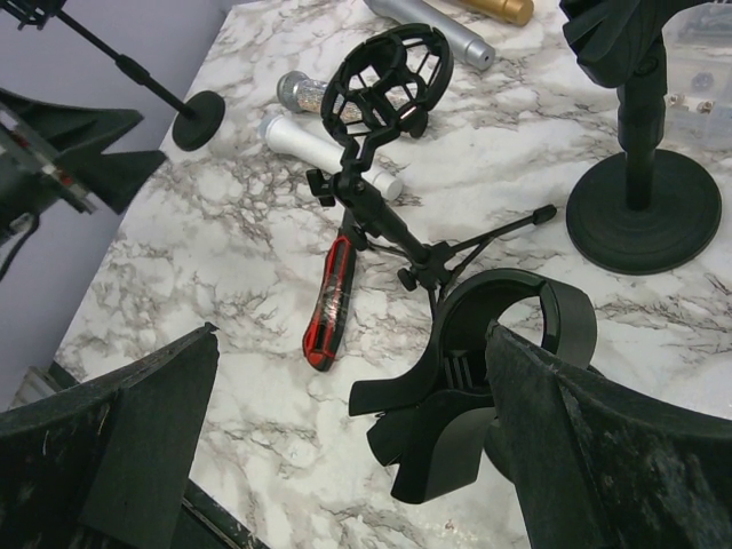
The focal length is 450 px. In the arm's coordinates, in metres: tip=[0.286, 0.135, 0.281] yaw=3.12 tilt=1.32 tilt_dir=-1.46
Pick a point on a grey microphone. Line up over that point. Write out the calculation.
Grey microphone: at (471, 50)
Going straight down, the gripper lands at: (517, 417)
Gap right in the image: about 0.013 m (measured in the arm's xy plane; from this camera angle, the point appears left of the landing spot)
Gap up in the image: about 0.377 m
Image right, in the arm's axes = (cos(yaw), sin(yaw)) = (cos(3.12), sin(3.12)) = (-1.000, 0.022)
Image up, in the arm's axes = (-sin(yaw), cos(yaw)) = (-0.022, -1.000)
Move = gap right * image right + gap up * image up = 0.013 * (-1.000, 0.022) + 0.377 * (-0.022, -1.000) = (-0.021, -0.377) m
New position = tip + move = (0.286, 0.135) + (-0.021, -0.377) = (0.265, -0.242) m
Distance to move = sqrt((-0.021)^2 + (-0.377)^2) = 0.378 m
Lined up before the move (within 0.02 m)? 0.378 >= 0.02, so no
